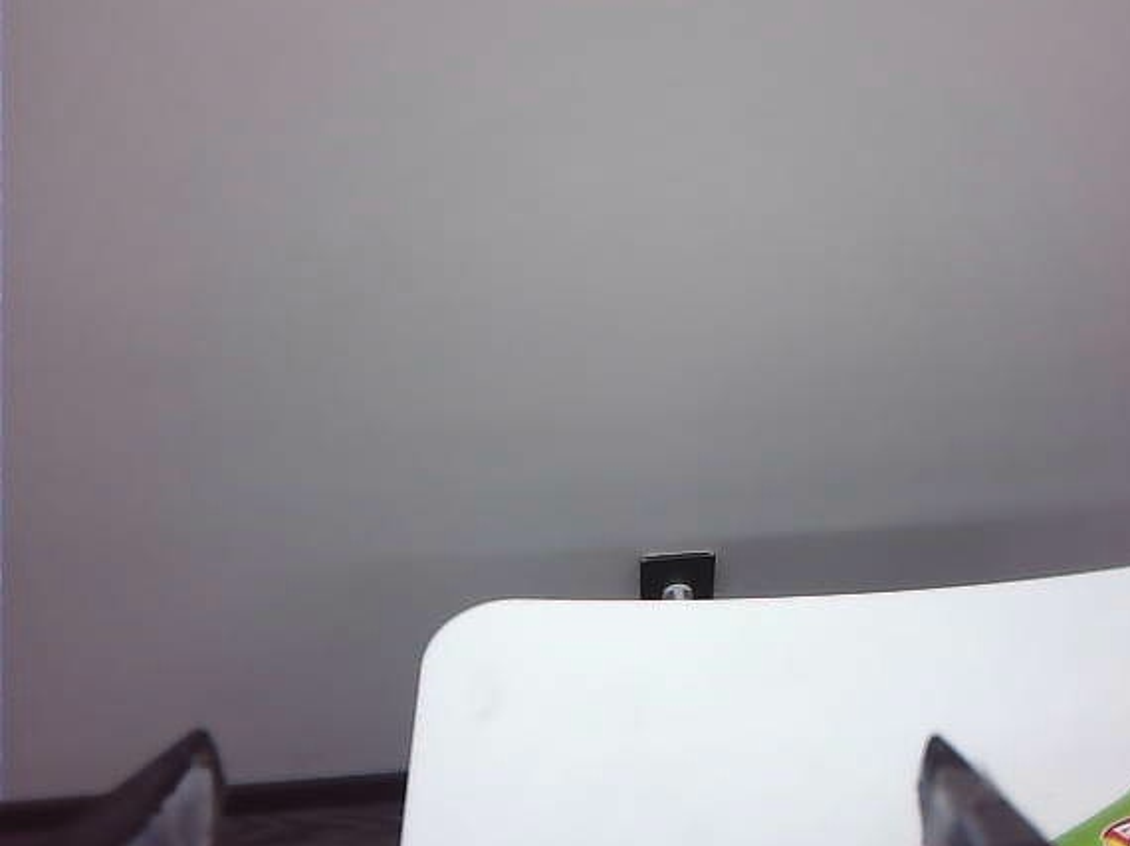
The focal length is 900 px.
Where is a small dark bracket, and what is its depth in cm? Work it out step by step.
Pixel: (677, 577)
Edges: (639, 575), (714, 575)
Size in the image = 714 - 639 = 75 px
Real size ≈ 8.8 cm
Distance from the camera = focal length · real size / size in the image = 900 · 8.8 / 75 = 105.6 cm
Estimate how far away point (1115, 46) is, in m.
0.763
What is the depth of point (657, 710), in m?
0.513
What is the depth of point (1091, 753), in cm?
48.6
